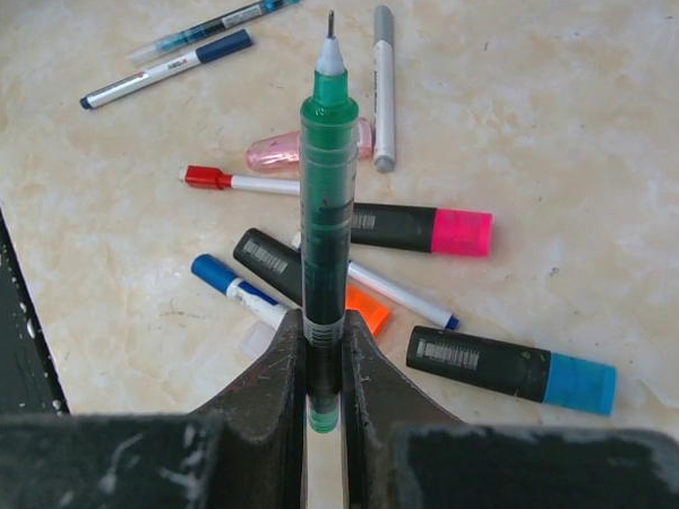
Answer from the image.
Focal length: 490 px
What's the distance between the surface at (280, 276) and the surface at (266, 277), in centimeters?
1.1 cm.

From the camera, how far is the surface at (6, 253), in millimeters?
364 mm.

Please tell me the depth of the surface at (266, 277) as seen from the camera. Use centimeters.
30.2 cm.

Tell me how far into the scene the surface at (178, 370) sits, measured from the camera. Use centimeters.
30.9 cm.

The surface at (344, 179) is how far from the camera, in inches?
3.3 in.

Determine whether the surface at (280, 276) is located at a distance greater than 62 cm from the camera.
Nope.

